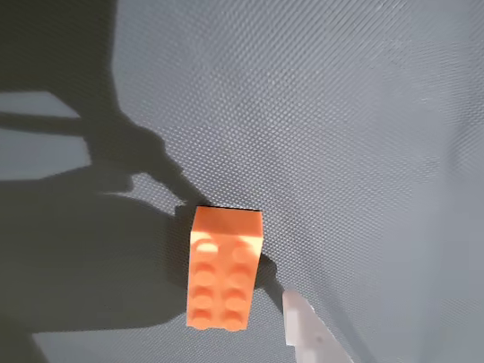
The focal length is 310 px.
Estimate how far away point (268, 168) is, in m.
0.09
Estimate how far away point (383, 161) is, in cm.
9.5
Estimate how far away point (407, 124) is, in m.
0.09
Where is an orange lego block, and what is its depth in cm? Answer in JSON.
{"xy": [221, 269], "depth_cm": 9.2}
